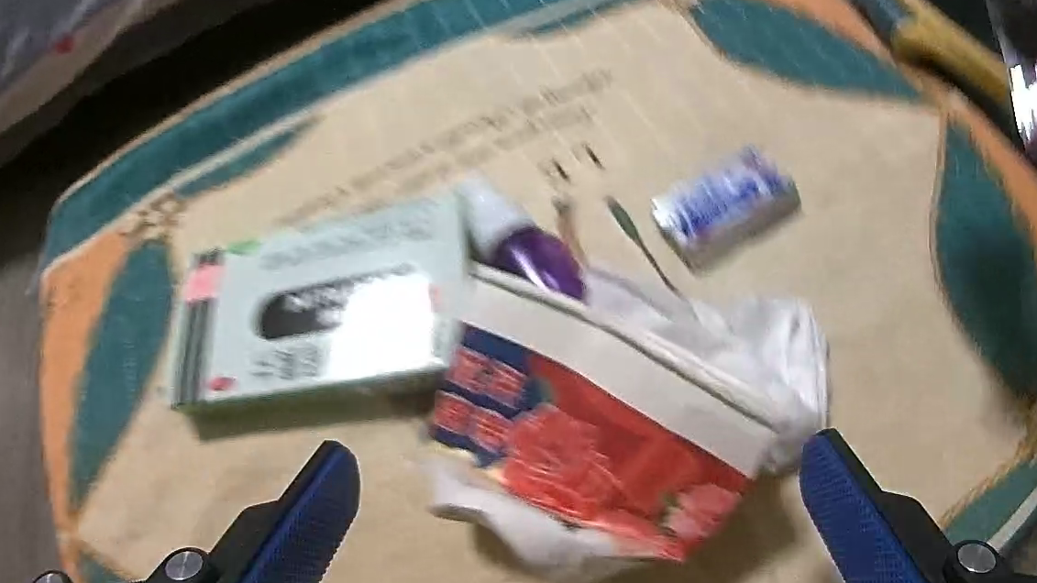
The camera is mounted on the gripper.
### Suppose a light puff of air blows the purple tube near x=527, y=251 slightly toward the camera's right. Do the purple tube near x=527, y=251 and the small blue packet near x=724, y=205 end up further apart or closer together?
closer together

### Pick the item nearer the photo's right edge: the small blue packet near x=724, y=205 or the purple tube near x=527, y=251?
the small blue packet

